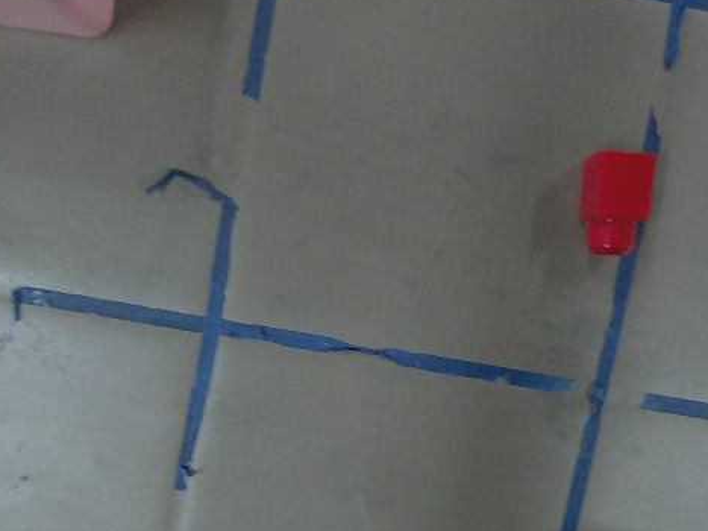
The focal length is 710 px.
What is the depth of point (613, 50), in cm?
41.5
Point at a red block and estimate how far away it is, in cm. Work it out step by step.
Pixel: (617, 178)
Edge pixels: (612, 254), (621, 152)
Size in pixels = √((621 − 612)² + (254 − 152)²) = 102 px
Physical size ≈ 5.6 cm
Depth = focal length × physical size / size in pixels = 710 × 5.6 / 102 = 39.0 cm
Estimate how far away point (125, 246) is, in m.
0.414
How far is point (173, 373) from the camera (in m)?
0.422
